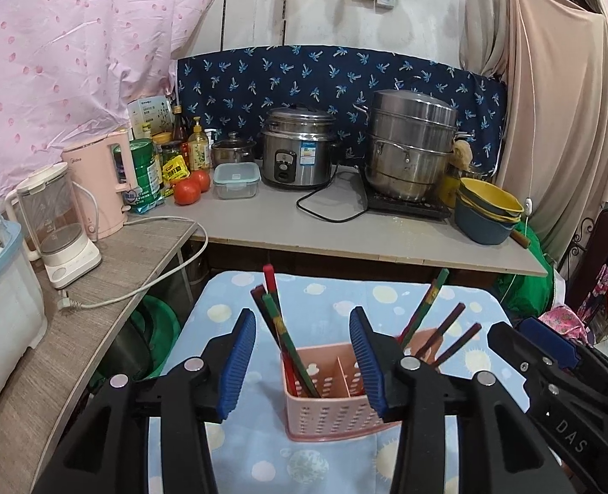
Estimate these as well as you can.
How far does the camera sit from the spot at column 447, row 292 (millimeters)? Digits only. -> 538
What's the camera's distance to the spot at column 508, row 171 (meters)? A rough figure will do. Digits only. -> 0.84
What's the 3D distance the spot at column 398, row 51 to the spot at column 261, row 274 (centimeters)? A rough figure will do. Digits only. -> 108
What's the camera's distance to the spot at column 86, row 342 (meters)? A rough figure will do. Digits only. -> 0.29
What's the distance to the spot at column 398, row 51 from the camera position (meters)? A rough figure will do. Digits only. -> 0.86
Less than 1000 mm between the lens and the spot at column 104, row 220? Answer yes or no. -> yes
